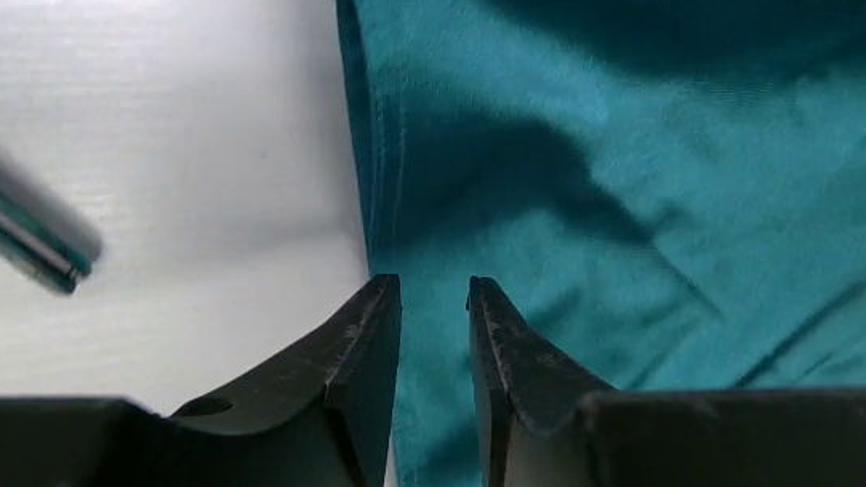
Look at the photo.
How far is it, along the gripper's heading, from the fingertips to the teal-green soft cloth napkin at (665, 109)? In cm, please. -> 5.4 cm
Should the jaws be shifted right to match up with the teal-green soft cloth napkin? -> yes
